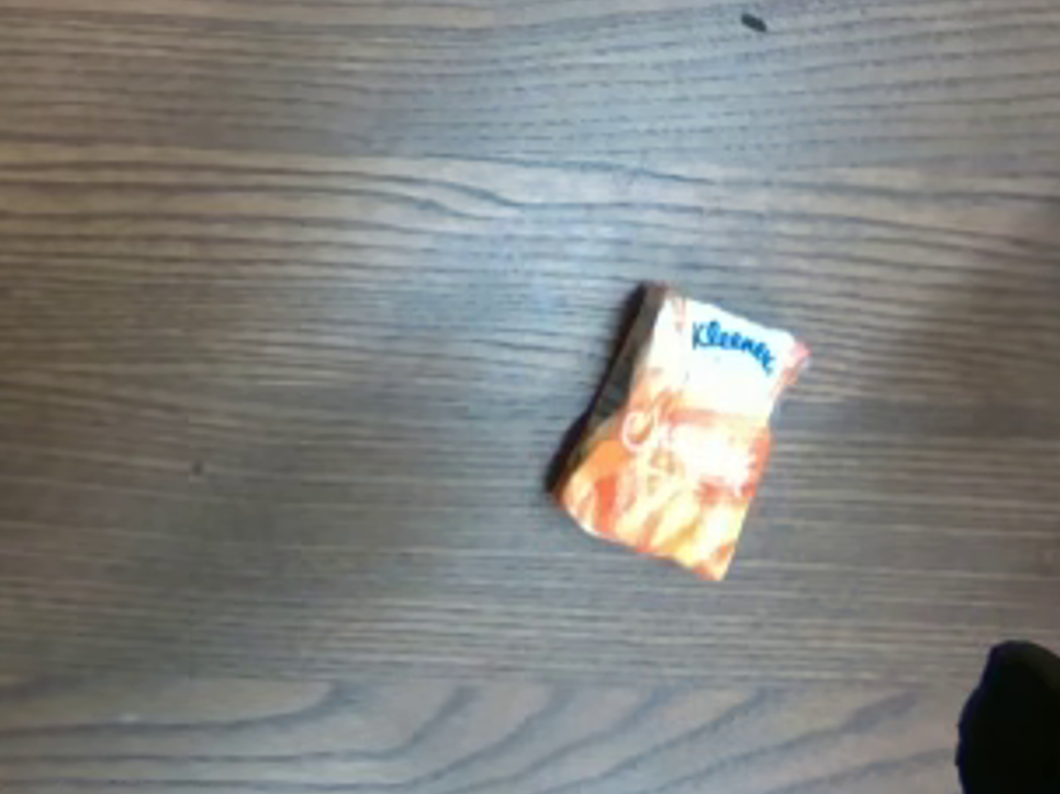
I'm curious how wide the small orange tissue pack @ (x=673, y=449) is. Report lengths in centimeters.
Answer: ~5.0 centimeters
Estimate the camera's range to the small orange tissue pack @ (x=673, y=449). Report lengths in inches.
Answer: ~12.8 inches
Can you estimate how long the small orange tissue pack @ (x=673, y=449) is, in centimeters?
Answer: ~7.3 centimeters
